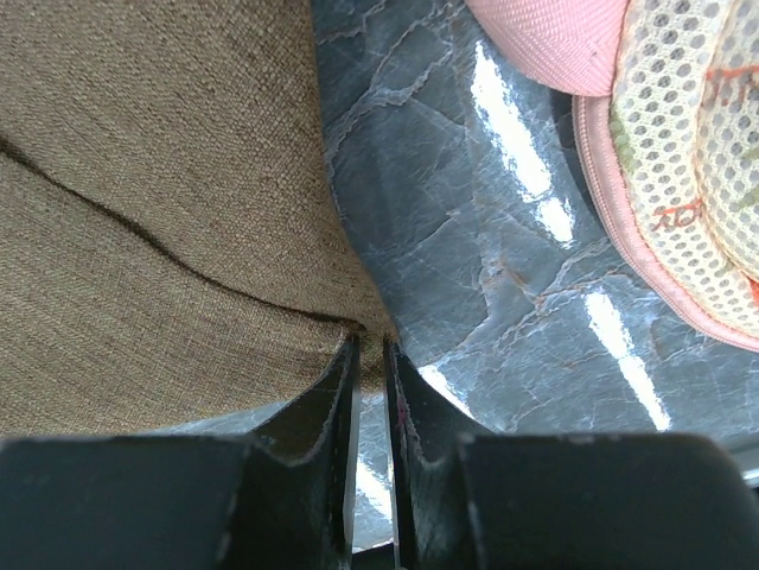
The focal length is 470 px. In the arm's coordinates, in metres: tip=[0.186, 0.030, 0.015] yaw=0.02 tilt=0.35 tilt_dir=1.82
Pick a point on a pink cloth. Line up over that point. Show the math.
Pink cloth: pixel (562, 42)
Spot straight below the gripper: (371, 350)
Offset right in the image ≈ 0.040 m
Offset up in the image ≈ 0.089 m
Image right, in the arm's axes = (cos(yaw), sin(yaw)) = (cos(0.02), sin(0.02)) = (1.000, 0.020)
Image up, in the arm's axes = (-sin(yaw), cos(yaw)) = (-0.020, 1.000)
Move = offset right · image right + offset up · image up = 0.040 · (1.000, 0.020) + 0.089 · (-0.020, 1.000) = (0.038, 0.090) m
Goal = tip + move = (0.186, 0.030) + (0.038, 0.090) = (0.224, 0.120) m
Distance to move = √(0.038² + 0.090²) = 0.098 m
Lined up before the move (within 0.02 m)? 0.098 ≥ 0.02, so no
